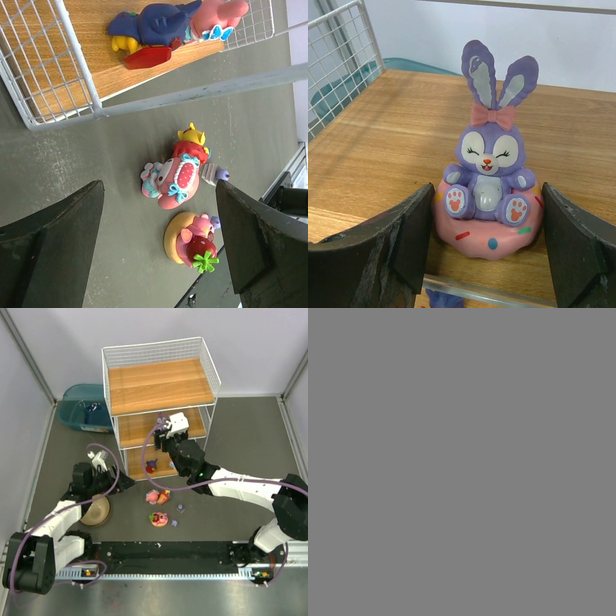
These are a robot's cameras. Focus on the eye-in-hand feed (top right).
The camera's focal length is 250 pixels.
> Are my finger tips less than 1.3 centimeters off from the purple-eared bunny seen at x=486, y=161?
No
